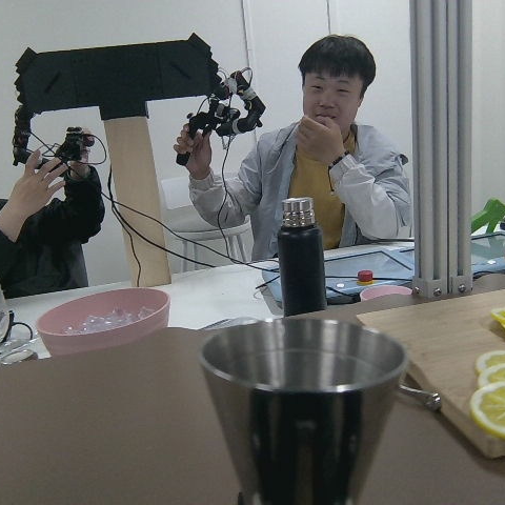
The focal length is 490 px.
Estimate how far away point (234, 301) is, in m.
1.008
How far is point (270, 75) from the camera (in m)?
2.417
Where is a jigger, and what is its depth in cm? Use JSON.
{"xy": [280, 407], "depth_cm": 16.4}
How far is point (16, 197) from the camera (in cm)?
117.2
